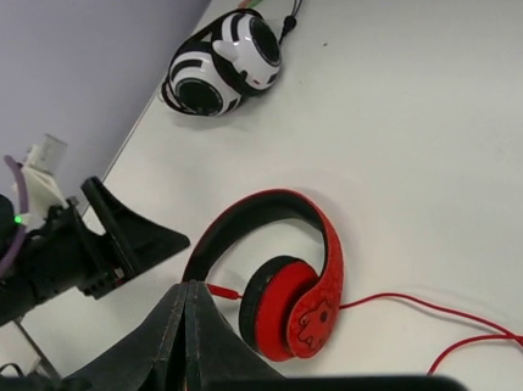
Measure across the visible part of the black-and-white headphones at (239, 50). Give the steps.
Real size ≈ 10.4 cm
Edges: (218, 17), (265, 90)
Size in the image = √((265 − 218)² + (90 − 17)²) = 87 px
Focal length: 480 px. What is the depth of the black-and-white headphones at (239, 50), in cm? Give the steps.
Distance from the camera = focal length × real size / size in the image = 480 × 10.4 / 87 = 57.4 cm
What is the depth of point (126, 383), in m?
0.072
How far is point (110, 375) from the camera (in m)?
0.077
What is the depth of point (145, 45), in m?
0.844
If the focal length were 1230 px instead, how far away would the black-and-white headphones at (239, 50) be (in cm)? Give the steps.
Distance from the camera = focal length × real size / size in the image = 1230 × 10.4 / 87 = 147.0 cm
